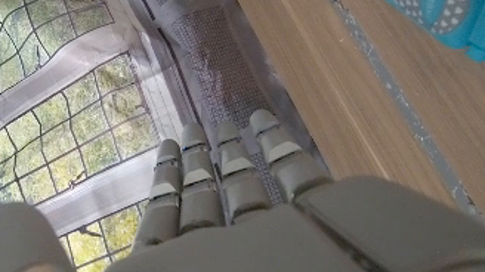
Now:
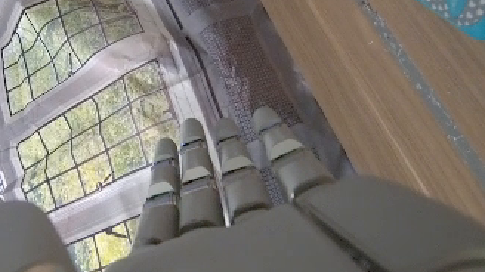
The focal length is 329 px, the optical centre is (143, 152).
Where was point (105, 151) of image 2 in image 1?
[77, 148]
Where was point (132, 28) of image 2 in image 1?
[102, 19]
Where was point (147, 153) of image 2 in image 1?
[120, 149]
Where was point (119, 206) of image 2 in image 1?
[92, 204]
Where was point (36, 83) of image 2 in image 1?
[1, 76]
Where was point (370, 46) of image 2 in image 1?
[341, 43]
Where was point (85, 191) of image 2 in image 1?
[56, 189]
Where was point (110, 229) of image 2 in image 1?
[84, 228]
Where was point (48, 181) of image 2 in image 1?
[17, 179]
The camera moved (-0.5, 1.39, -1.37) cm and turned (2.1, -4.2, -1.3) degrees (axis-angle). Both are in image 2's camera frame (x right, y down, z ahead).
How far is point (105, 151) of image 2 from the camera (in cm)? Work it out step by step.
Match in image 1: (77, 148)
Lens distortion: small
With the camera's turn undone = (77, 148) rotated by (-2.1, 4.2, 1.3) degrees = (102, 159)
Parallax in y = 159 - 151 = 8 px, too small to triangulate
Depth: about 58.6 cm
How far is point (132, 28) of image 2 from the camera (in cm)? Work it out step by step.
Match in image 1: (102, 19)
Lens distortion: small, but non-square pixels can throw off triangulation
Depth: about 61.1 cm
